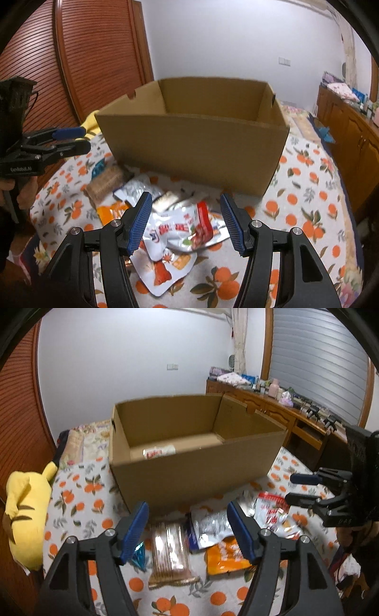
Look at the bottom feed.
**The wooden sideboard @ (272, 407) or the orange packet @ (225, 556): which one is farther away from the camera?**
the wooden sideboard

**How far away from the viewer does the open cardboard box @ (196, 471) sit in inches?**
7.3 inches

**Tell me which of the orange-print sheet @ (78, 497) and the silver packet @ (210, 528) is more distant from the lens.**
the orange-print sheet

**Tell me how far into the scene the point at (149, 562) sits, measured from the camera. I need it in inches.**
6.4 inches

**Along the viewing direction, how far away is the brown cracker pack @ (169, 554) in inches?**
6.2 inches

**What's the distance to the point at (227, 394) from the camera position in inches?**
69.6 inches

